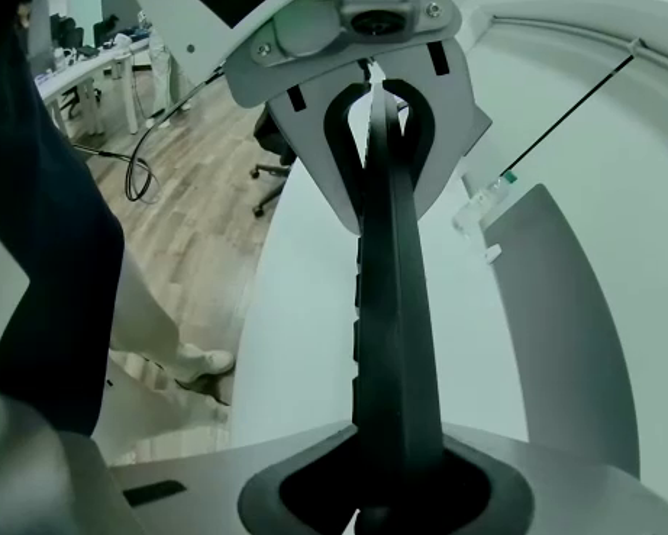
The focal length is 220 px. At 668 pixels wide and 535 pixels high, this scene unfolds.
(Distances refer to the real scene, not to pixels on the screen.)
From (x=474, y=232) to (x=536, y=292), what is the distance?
12.08 inches

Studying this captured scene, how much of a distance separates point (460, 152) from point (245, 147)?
2.25 m

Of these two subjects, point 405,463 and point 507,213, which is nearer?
point 405,463

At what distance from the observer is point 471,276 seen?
0.52 metres

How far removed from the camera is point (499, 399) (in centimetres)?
32.7

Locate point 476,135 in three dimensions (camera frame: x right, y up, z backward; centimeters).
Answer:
(57.6, 61.2, -79.3)

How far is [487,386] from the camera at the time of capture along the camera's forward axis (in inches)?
13.41

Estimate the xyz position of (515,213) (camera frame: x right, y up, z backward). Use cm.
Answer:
(52.0, 18.7, -51.8)

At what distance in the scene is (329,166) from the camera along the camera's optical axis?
0.14 meters

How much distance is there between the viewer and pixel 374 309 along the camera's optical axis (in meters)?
0.09

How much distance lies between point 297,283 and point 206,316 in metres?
0.97

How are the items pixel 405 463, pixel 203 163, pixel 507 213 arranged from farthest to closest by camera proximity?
1. pixel 203 163
2. pixel 507 213
3. pixel 405 463

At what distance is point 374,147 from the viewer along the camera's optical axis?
0.14 meters

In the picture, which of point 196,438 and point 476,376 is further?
point 196,438

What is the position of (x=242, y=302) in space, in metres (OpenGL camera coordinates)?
(-0.505, -0.176, -1.199)

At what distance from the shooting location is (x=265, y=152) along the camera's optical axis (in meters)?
1.94

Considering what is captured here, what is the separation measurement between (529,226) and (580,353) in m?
0.36

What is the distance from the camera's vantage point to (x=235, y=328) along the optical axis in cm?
111.6

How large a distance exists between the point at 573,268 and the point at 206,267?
1.55 m

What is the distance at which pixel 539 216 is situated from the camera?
0.43m

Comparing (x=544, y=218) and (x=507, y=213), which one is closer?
(x=544, y=218)

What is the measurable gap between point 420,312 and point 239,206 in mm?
1669

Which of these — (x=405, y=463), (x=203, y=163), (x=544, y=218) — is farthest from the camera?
(x=203, y=163)
